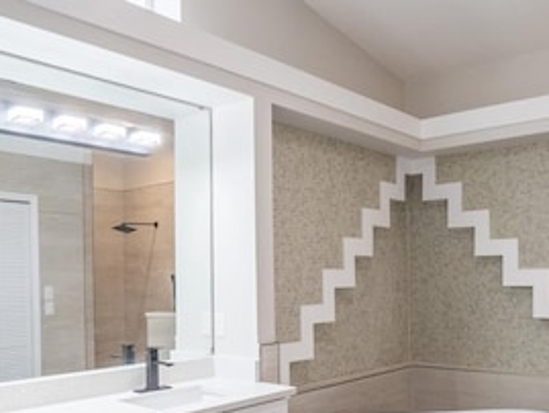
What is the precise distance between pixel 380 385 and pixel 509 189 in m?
1.51

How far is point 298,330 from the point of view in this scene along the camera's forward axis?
10.6ft

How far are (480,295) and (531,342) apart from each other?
17.7 inches

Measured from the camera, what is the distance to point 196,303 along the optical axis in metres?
3.02

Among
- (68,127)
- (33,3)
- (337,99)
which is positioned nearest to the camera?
(33,3)

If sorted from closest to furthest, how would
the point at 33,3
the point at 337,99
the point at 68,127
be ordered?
the point at 33,3 < the point at 68,127 < the point at 337,99

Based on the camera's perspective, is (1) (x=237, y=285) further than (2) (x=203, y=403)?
Yes

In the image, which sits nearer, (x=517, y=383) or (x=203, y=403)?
(x=203, y=403)

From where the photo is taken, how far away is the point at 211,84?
9.10ft

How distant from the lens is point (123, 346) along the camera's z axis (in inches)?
108

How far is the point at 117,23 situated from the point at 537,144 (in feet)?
8.09

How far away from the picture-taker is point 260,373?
2.81 metres

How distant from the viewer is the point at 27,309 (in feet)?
8.13

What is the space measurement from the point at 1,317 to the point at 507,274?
275 cm

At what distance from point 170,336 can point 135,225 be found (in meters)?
0.56

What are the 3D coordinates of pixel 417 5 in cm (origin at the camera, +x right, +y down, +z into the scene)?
(82, -112, 343)

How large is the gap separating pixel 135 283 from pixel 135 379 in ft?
1.46

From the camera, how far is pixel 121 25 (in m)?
2.45

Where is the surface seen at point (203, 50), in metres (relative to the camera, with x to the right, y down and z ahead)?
(-0.29, -0.65, 2.72)

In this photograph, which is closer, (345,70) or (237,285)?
(237,285)

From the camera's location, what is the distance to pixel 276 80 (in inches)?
119

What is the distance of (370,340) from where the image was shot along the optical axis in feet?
12.3

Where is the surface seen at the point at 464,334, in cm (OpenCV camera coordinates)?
(128, 86, 377)
